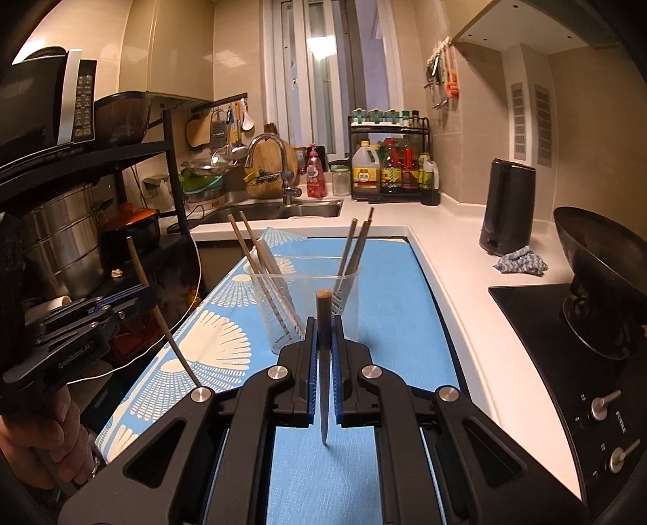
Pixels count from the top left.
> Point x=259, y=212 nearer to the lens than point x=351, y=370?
No.
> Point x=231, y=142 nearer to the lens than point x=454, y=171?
No.
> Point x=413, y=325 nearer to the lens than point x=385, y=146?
Yes.
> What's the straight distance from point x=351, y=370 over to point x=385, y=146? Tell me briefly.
Estimated: 1.172 m.
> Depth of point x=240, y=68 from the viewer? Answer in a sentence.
Point x=240, y=68 sits about 1.031 m away.
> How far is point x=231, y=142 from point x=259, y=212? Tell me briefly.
0.475 m or so.
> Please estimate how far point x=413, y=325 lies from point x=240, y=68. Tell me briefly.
Best guess: 1.517 m.
